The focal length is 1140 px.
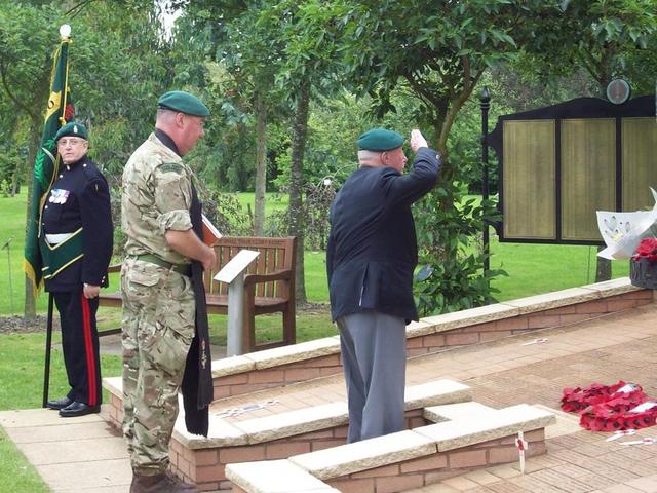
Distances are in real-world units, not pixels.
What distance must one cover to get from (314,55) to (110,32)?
6.14 m

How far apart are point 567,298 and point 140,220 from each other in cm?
496

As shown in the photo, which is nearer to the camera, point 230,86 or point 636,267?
point 636,267

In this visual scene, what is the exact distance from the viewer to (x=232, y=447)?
6.00 m

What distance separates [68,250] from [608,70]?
716 cm

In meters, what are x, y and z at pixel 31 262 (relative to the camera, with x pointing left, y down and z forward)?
(2.14, 0.11, 8.26)

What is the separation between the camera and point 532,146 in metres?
11.3

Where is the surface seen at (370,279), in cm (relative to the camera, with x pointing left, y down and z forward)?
(-21, 17, 580)

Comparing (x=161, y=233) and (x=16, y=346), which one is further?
(x=16, y=346)

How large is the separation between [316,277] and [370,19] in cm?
1168

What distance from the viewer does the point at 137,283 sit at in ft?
18.2

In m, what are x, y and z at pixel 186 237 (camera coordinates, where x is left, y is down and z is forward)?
(0.67, -0.04, 5.43)

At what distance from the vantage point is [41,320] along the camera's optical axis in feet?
45.7

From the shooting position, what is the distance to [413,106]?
19438mm

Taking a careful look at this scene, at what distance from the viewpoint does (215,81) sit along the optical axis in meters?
17.5

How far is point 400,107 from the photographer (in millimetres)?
21484

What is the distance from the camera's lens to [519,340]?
912 centimetres

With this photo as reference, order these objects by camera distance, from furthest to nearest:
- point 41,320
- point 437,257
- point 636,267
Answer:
point 41,320, point 437,257, point 636,267

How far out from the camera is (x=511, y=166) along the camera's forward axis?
1143 cm

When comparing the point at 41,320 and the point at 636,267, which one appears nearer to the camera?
the point at 636,267

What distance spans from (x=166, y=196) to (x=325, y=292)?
42.8 feet

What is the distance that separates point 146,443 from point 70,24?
27.8ft

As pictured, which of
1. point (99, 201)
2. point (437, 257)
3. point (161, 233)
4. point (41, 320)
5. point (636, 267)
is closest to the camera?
point (161, 233)
